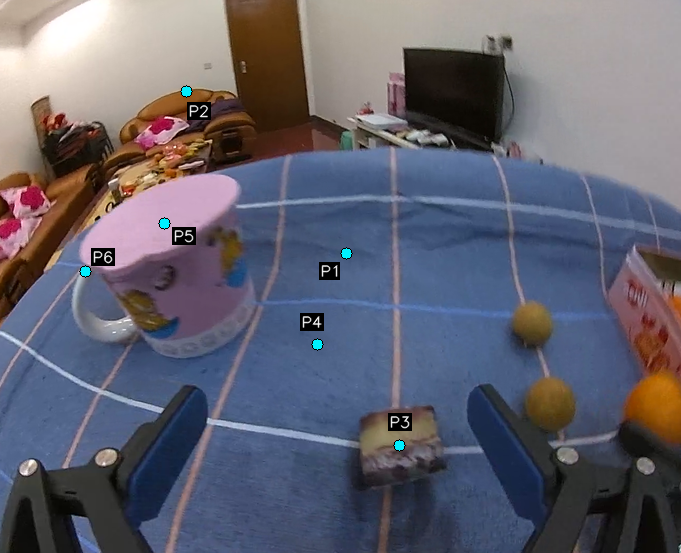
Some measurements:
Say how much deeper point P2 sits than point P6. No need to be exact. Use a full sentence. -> With point P6 set to zero depth, point P2 sits at 108 inches.
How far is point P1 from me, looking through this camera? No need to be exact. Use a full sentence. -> Point P1 appears at a camera distance of 9 inches.
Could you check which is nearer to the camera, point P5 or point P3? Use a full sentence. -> Comparing how far point P5 and point P3 are from the camera, the nearer is point P3.
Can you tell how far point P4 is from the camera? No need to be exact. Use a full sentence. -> The camera depth at point P4 is 7 inches.
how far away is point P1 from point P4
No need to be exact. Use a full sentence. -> As the crow flies, point P4 to point P1 is 3 inches.
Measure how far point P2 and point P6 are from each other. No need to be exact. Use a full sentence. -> The actual distance between point P2 and point P6 is close to 149 inches.
